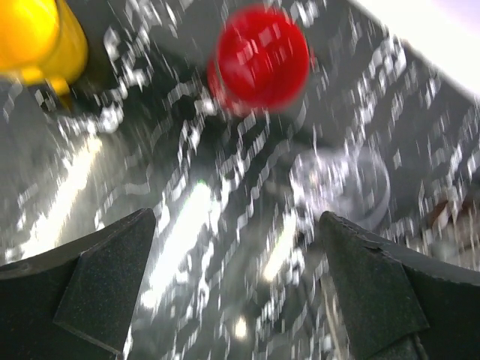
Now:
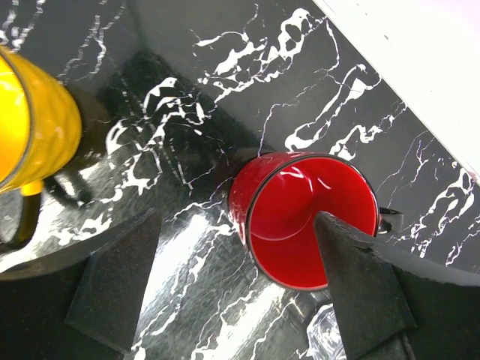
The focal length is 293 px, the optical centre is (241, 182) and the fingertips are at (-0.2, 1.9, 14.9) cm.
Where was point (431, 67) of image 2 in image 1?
out of view
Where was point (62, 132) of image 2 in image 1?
[76, 46]
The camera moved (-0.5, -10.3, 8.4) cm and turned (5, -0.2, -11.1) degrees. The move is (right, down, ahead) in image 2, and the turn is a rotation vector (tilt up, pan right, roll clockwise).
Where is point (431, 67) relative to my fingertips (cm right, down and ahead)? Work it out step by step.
In image 1: out of view, so can't triangulate
Depth: about 25.9 cm
Right of the camera: about 17.1 cm
Down from the camera: about -10.3 cm
Offset = (right, down, depth) - fingertips = (17.1, -10.3, 25.9) - (-0.2, 1.9, 14.9) = (17.3, -12.2, 11.0) cm
Would closing now pinch that exact spot? no
